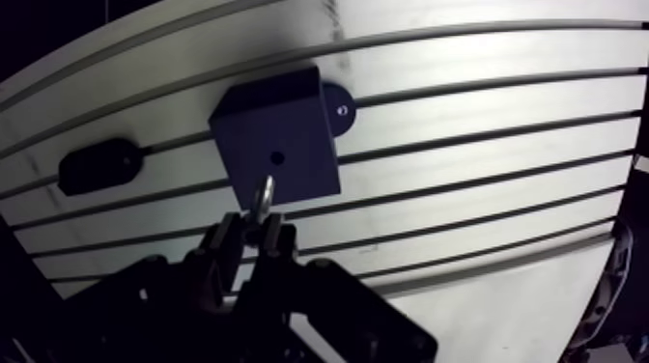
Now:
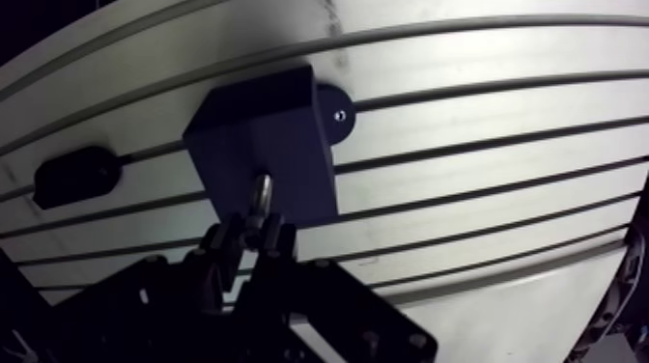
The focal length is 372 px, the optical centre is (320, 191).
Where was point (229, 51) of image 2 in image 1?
[246, 53]
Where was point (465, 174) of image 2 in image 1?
[456, 165]
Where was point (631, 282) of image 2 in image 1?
[620, 274]
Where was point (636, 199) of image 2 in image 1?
[621, 192]
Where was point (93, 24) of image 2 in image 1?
[123, 26]
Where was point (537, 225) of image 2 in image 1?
[525, 216]
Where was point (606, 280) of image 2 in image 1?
[596, 273]
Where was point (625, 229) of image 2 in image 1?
[612, 222]
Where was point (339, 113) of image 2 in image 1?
[342, 108]
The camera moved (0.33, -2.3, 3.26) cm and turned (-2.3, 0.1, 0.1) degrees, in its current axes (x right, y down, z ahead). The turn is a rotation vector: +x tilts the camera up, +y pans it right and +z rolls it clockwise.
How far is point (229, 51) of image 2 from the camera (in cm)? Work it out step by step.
Same point in image 1: (246, 53)
Lens distortion: too large to triangulate
Estimated depth ≈ 23.3 cm
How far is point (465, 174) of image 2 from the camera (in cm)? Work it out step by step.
Same point in image 1: (456, 165)
Lens distortion: too large to triangulate
Estimated depth ≈ 29.6 cm
